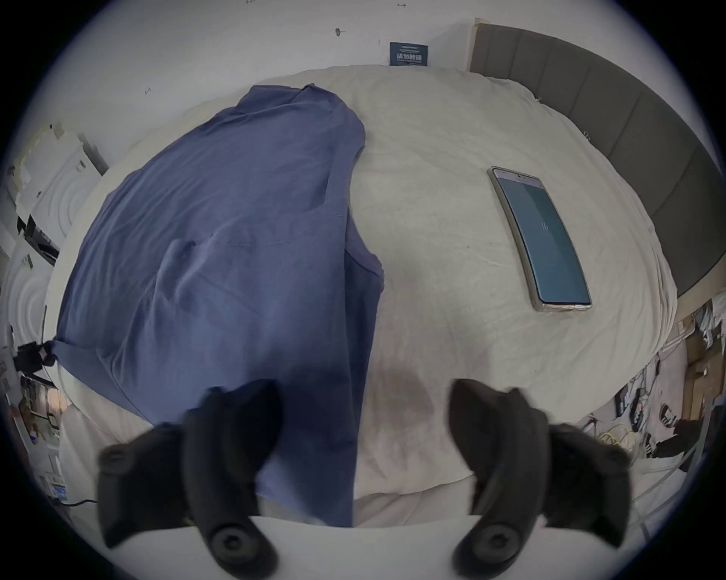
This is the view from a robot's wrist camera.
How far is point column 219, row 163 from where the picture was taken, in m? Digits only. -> 0.204
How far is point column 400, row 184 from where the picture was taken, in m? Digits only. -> 0.173
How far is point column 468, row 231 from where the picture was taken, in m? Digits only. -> 0.154
